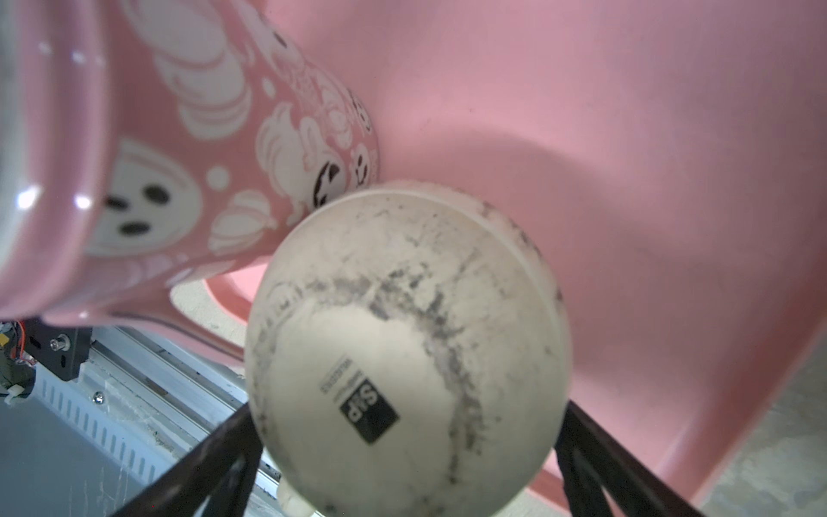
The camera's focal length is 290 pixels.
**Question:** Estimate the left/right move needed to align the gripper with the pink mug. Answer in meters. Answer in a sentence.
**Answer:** Measured sideways from the fingers, the position of the pink mug is 0.04 meters to the left.

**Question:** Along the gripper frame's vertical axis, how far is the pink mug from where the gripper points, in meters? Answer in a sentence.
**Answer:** Relative to where the jaws point in the wrist view, the pink mug is 0.08 meters up.

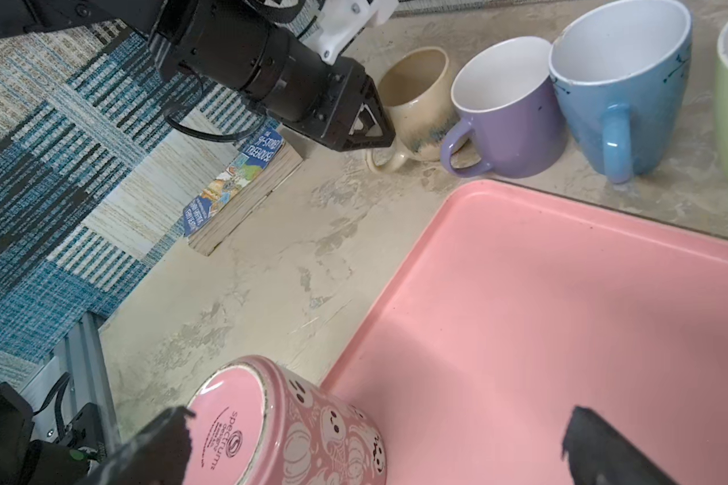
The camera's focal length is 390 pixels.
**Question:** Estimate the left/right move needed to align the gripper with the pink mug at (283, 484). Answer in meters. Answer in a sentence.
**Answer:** Measured sideways from the fingers, the position of the pink mug at (283, 484) is 0.05 meters to the left.

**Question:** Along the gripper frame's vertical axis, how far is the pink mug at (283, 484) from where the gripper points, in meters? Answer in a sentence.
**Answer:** Relative to where the jaws point in the wrist view, the pink mug at (283, 484) is 0.12 meters down.

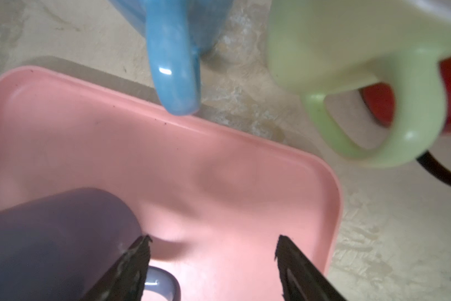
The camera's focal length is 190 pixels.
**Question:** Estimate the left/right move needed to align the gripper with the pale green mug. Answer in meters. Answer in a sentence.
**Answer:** Measured sideways from the fingers, the position of the pale green mug is 0.05 meters to the right.

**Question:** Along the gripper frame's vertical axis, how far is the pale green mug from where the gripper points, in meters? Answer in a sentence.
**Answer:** Relative to where the jaws point in the wrist view, the pale green mug is 0.09 meters up.

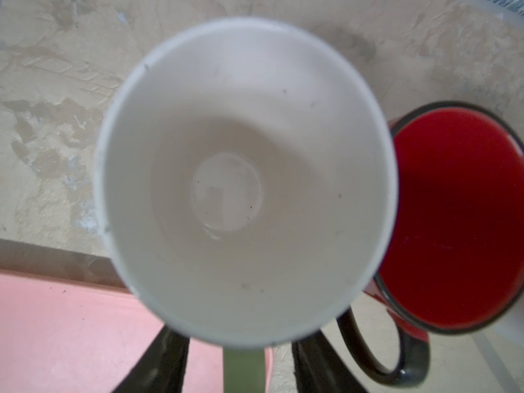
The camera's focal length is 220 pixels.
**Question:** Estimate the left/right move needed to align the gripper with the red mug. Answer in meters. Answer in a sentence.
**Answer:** Measured sideways from the fingers, the position of the red mug is 0.11 meters to the right.

